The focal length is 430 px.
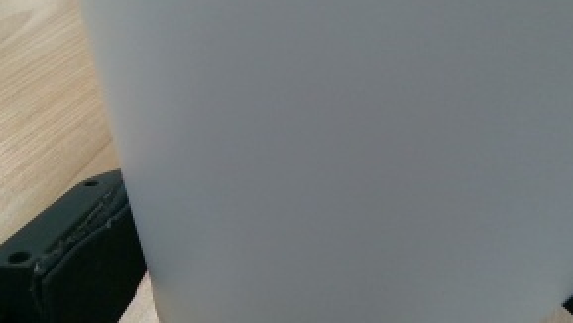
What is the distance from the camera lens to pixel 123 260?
0.08 meters

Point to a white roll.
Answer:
[399, 161]

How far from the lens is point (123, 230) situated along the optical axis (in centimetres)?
7.9

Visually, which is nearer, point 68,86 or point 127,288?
point 127,288

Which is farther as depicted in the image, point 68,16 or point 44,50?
point 68,16

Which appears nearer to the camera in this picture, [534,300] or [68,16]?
[534,300]

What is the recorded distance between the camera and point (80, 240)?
0.229 feet

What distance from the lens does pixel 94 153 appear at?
0.16m

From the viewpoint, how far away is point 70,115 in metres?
0.17

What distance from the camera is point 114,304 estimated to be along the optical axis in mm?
78

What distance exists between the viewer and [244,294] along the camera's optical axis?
0.218 ft

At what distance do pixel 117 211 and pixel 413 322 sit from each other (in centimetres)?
5.4

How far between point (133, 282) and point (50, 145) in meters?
0.10

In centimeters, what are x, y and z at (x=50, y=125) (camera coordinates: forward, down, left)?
(16.9, -1.4, 9.1)

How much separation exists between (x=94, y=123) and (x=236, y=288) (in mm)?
130

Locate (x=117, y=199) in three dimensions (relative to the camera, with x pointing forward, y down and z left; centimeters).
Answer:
(8.1, 0.7, 3.2)

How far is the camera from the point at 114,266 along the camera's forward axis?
0.253ft

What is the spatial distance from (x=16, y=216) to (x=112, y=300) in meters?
0.08
